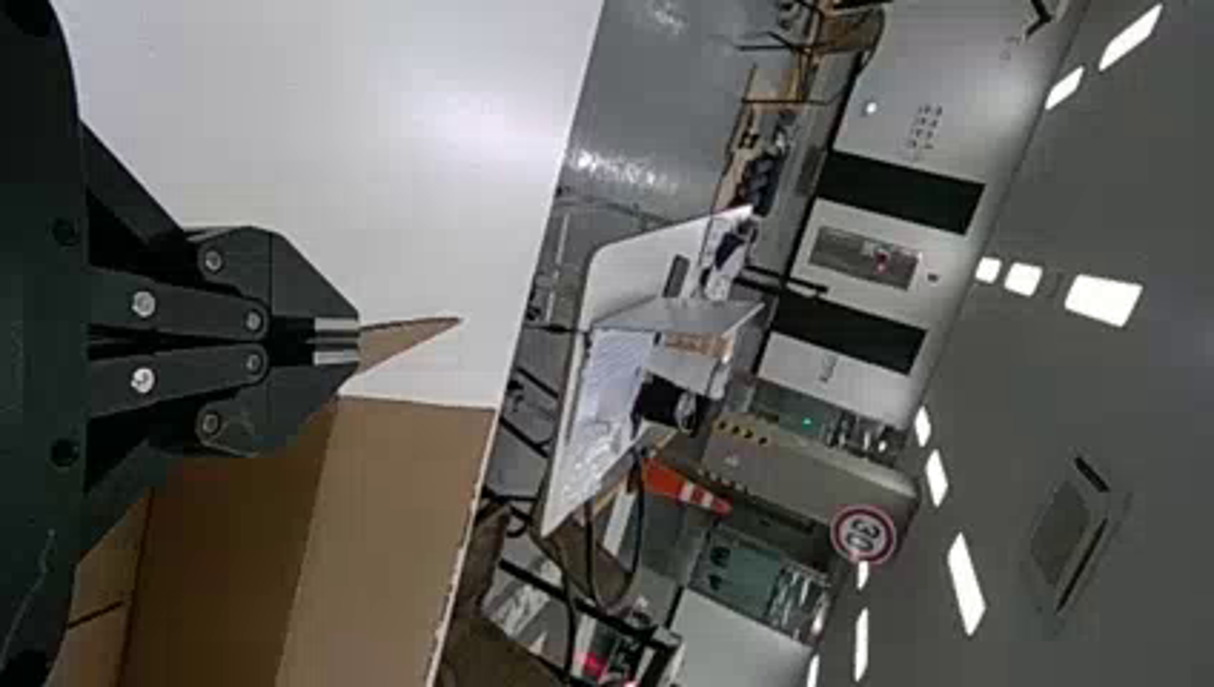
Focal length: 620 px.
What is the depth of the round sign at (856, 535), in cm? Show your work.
True size ≈ 44.4 cm
Edge pixels: (831, 535), (894, 535)
Size in pixels = 894 - 831 = 63 px
Depth = focal length * true size / size in pixels = 620 * 44.4 / 63 = 437.0 cm
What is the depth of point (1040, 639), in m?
3.444
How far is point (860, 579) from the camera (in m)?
8.955
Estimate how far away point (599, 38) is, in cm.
227.4
